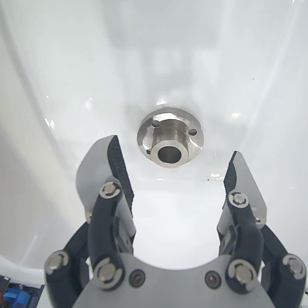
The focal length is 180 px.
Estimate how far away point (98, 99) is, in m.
0.134
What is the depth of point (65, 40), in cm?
10.8
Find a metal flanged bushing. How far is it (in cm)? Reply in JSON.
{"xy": [169, 136], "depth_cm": 13.3}
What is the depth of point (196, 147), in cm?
14.9
